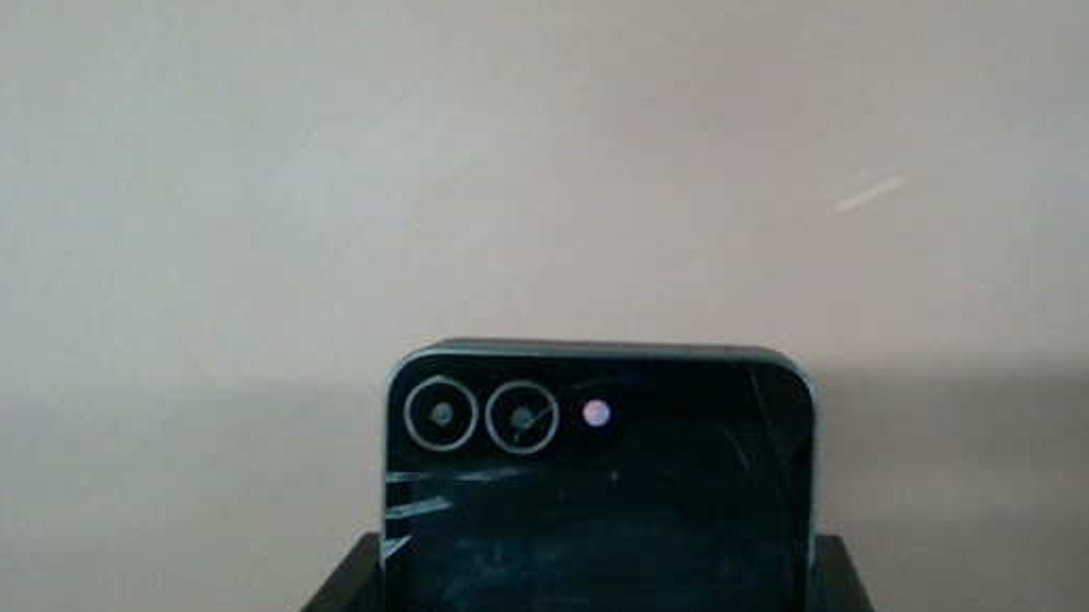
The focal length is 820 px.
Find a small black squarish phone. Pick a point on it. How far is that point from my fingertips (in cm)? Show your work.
Where the fingertips would meet: pixel (608, 568), depth ≈ 16.4 cm
Small black squarish phone: pixel (598, 505), depth ≈ 14.2 cm
Ahead = object depth − fingertip depth = 14.2 − 16.4 = -2.2 cm
Right of the fingertips ≈ 0.0 cm
Down from the fingertips ≈ -1.9 cm
Straight-line distance = √(ahead² + right² + down²) = √((-2.2)² + 0.0² + (-1.9)²) = 2.9 cm
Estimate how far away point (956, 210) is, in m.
0.25
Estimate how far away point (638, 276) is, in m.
0.25
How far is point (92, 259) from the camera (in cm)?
23.9
